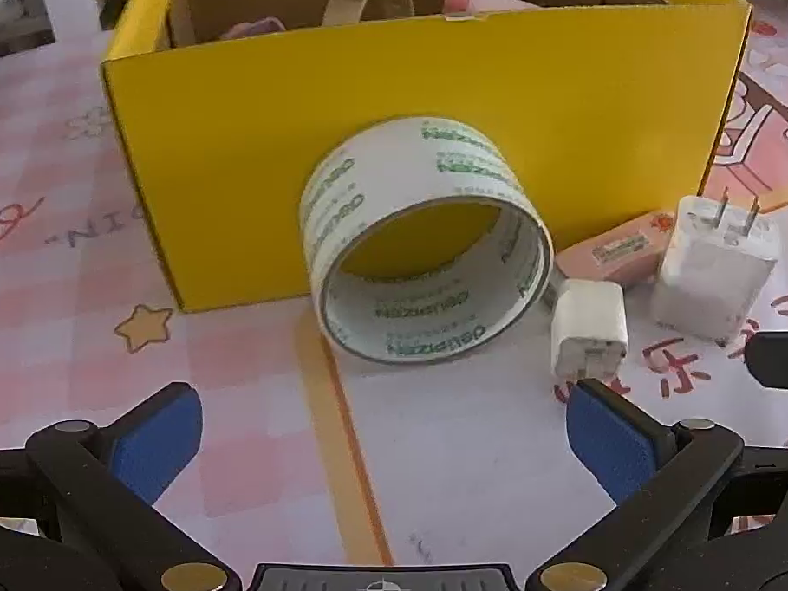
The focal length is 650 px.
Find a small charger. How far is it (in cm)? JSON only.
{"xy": [590, 340], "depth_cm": 21.6}
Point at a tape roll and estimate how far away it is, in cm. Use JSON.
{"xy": [428, 264], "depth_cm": 26.9}
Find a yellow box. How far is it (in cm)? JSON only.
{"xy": [428, 87], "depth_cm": 21.2}
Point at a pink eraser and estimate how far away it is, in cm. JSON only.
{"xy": [615, 247], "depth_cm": 26.0}
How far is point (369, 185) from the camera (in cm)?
19.7
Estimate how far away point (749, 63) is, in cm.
43.1
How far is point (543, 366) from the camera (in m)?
0.239
